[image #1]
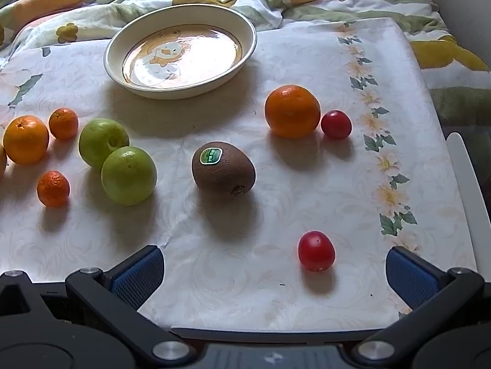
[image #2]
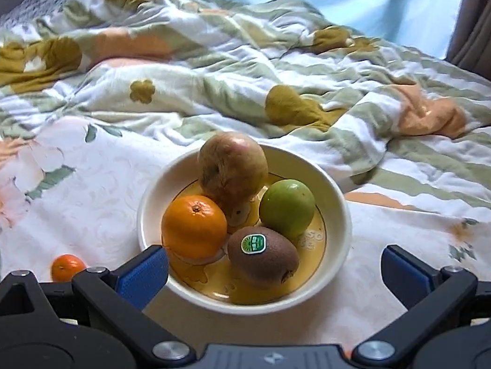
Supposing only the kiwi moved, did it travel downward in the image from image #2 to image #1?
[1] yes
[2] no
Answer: [2]
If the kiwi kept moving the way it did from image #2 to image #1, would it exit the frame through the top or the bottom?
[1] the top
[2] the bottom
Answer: [1]
